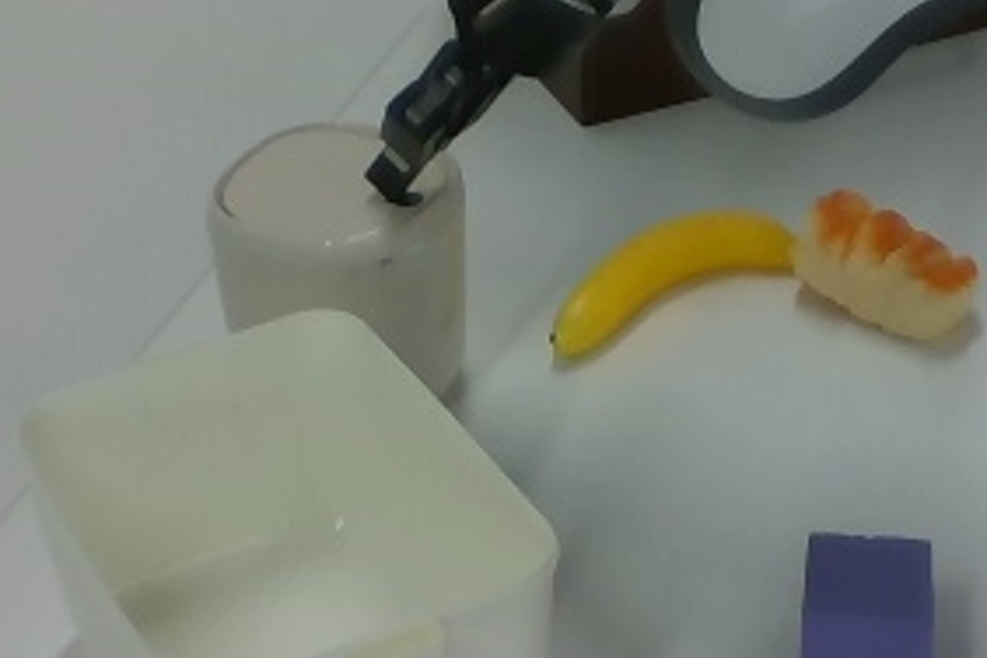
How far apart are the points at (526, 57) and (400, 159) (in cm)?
11.6
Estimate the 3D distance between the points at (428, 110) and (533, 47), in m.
0.06
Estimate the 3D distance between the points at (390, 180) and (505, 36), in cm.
13.3
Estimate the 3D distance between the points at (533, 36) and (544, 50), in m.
0.01
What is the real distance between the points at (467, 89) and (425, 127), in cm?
2.9
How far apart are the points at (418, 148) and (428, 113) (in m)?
0.02
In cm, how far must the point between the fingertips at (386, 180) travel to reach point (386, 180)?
1.7
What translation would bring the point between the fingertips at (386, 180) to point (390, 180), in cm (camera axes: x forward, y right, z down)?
-2.0, 0.2, 0.2
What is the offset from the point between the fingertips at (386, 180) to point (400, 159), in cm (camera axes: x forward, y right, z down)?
-2.8, 0.8, -0.8
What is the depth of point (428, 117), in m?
1.06
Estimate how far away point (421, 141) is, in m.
1.06
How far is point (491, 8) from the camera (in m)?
1.04
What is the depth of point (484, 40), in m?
1.04
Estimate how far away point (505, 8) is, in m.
1.03
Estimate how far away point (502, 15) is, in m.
1.03
